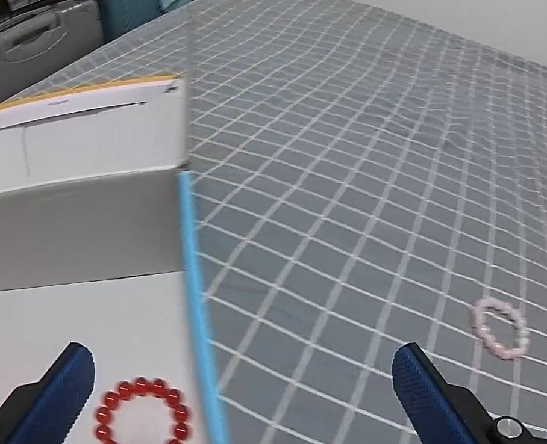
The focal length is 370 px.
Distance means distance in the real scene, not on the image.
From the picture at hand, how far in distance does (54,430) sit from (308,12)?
109.7 cm

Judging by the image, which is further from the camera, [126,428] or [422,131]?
[422,131]

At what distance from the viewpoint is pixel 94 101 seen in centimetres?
42.6

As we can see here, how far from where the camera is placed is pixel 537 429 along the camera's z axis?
23.2cm

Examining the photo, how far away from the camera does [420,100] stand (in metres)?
0.682

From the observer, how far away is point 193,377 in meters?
0.263

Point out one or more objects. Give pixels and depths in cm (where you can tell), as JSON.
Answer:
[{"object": "pink bracelet", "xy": [501, 328]}, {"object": "checked bed", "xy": [388, 191], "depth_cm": 45.6}]

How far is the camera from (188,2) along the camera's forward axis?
105.9 centimetres

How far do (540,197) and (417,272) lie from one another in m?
0.343

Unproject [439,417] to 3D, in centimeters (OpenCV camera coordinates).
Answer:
(4.3, 4.8, 7.8)

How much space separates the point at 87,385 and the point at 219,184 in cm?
35.1

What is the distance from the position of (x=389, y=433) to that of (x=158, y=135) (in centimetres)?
42.1

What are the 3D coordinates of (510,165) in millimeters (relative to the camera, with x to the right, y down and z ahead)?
(420, -106, 555)

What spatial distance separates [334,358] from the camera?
0.284m

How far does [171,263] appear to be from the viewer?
319 mm

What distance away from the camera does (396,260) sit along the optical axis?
0.370 m

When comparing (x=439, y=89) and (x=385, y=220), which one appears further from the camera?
(x=439, y=89)

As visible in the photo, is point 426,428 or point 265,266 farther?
point 265,266
